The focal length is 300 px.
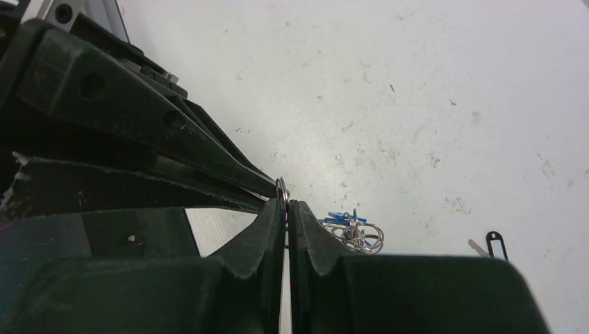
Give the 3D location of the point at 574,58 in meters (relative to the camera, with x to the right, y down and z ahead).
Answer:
(0.435, -0.166, 0.461)

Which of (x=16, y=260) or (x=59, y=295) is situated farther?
(x=16, y=260)

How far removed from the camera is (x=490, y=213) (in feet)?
1.345

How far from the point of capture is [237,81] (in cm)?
45.7

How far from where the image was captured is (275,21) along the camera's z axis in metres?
0.480

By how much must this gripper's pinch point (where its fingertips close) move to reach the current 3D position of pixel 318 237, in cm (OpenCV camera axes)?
(1.1, 0.3, -5.8)

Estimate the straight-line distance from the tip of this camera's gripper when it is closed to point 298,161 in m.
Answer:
0.281

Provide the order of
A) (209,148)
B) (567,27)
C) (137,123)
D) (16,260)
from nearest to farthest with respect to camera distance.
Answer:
(137,123), (209,148), (16,260), (567,27)

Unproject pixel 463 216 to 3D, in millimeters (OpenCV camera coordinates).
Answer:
(234, 68, 409)

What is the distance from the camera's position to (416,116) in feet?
1.450

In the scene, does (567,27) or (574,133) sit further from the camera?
(567,27)

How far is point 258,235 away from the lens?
0.306ft

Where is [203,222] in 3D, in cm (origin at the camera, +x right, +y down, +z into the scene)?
(-12.1, 7.6, 41.2)

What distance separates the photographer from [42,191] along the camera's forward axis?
3.55 inches

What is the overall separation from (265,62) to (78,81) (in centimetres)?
40.5

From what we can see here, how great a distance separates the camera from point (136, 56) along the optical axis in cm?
13.7

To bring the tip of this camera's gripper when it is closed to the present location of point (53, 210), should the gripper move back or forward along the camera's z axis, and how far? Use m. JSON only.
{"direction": "back", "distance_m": 0.054}

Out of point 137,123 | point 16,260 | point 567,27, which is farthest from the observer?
point 567,27

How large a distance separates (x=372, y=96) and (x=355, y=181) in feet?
0.437

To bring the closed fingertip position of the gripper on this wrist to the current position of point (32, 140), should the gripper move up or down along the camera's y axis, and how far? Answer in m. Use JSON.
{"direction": "up", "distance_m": 0.026}

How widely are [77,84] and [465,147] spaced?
0.465m

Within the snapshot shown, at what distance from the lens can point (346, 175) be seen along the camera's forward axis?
1.389 feet

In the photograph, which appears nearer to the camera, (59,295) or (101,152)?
(59,295)

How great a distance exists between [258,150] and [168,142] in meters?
0.316

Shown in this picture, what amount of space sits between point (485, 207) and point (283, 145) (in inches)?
11.52

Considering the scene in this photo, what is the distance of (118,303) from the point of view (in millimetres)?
30

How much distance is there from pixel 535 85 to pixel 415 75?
18.2 centimetres
